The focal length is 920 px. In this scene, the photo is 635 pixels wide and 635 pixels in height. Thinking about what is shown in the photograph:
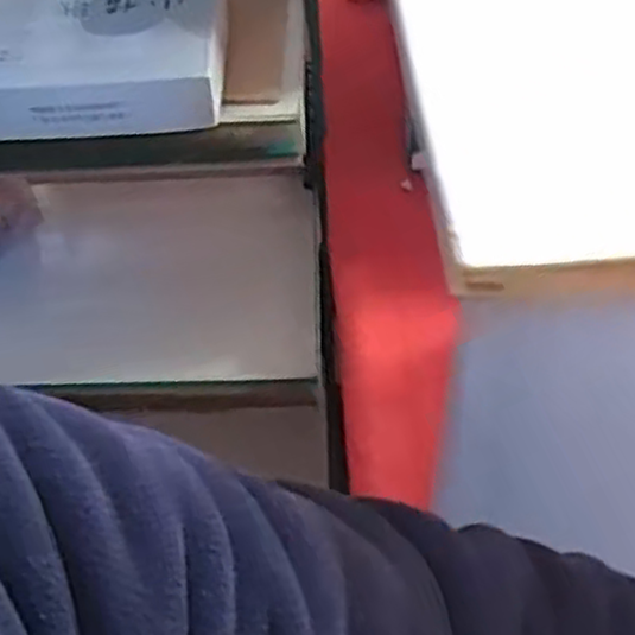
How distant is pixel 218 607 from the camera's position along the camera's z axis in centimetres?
21.1

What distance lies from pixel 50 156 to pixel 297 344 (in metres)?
0.903

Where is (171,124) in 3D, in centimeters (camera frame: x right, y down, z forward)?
(-12.6, -16.7, 78.1)

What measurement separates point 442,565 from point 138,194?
3.933 ft

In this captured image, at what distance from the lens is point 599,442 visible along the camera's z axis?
1.415ft

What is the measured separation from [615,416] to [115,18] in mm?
596

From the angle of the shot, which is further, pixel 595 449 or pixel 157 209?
pixel 157 209

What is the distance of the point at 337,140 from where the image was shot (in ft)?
3.762

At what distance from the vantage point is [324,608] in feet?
0.762

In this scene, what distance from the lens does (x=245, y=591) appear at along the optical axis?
0.708 ft

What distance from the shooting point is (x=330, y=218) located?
1.075 meters

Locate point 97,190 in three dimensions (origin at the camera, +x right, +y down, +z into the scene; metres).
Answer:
(-0.335, -0.193, 1.378)

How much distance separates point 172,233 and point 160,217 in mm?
41

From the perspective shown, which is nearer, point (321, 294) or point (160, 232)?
point (321, 294)

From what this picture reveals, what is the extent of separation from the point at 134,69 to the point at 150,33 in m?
0.054

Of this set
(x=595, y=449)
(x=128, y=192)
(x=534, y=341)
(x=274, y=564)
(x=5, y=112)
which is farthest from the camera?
(x=128, y=192)

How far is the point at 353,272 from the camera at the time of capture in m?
1.030

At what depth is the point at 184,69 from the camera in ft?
2.475

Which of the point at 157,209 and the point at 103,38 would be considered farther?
the point at 157,209

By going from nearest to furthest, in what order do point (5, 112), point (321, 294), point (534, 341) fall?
point (534, 341)
point (5, 112)
point (321, 294)

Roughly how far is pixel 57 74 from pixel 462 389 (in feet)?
1.670

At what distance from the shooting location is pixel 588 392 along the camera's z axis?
1.334ft

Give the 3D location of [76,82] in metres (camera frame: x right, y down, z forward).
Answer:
(-0.201, -0.196, 0.748)
